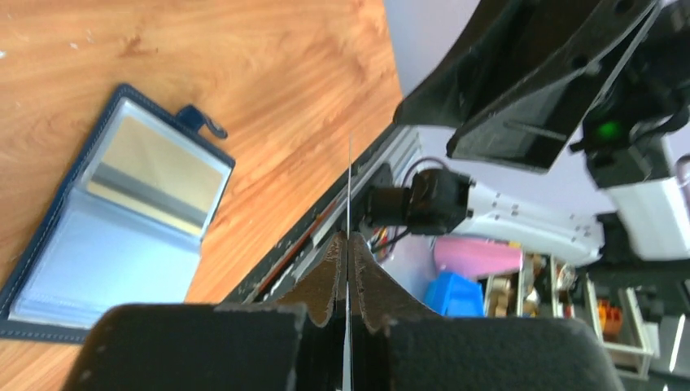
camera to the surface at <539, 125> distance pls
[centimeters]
I'd estimate 20.1 centimeters.
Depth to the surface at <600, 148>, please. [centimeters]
Around 29.3 centimeters.
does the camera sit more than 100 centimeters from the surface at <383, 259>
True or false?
False.
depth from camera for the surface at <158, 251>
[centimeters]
Approximately 24.0 centimeters.
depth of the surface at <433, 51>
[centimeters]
About 67.5 centimeters.
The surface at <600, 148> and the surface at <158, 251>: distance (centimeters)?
Close to 35.5 centimeters.
